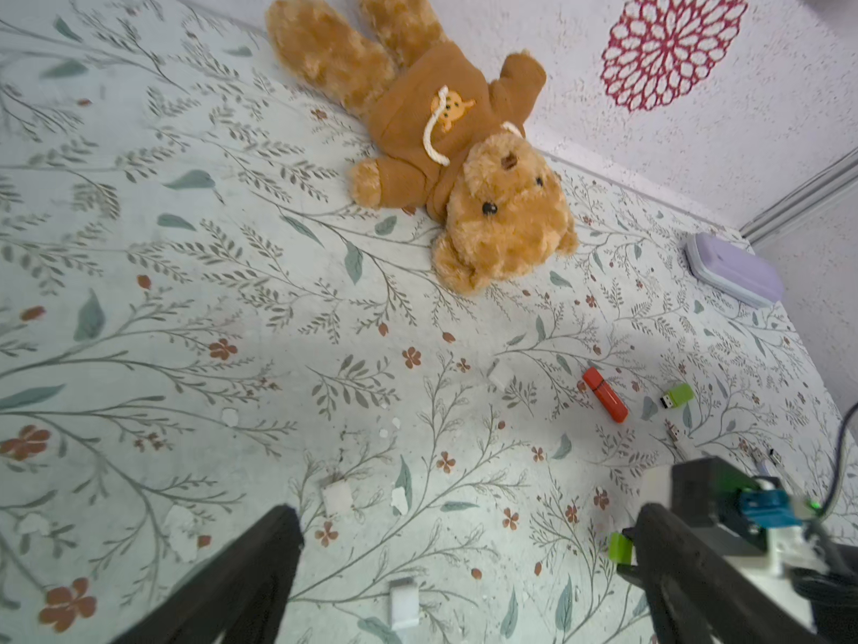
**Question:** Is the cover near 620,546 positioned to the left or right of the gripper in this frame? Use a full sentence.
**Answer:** For alignment with the cover near 620,546, the direction of travel is right.

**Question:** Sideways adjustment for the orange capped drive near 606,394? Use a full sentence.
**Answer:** In the left-right direction, the orange capped drive near 606,394 is displaced from the claw by 0.127 metres right.

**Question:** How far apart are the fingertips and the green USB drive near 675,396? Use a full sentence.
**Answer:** From the end effector fingertips to the green USB drive near 675,396 it is 0.382 metres.

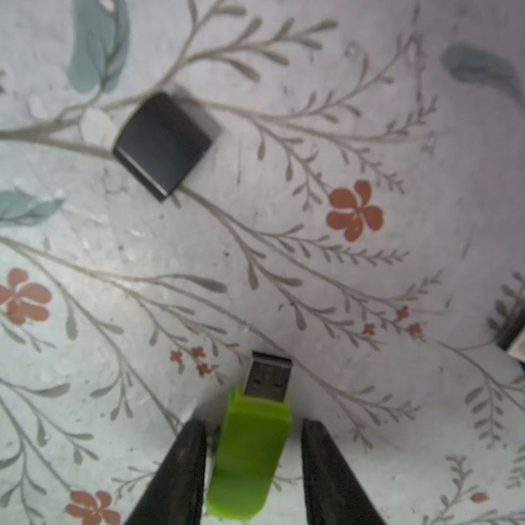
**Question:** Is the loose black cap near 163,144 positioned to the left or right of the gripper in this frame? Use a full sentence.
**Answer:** For alignment with the loose black cap near 163,144, the direction of travel is left.

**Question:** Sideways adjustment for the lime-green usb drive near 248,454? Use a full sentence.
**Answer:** In the left-right direction, the lime-green usb drive near 248,454 is displaced from the claw by 0.002 metres left.

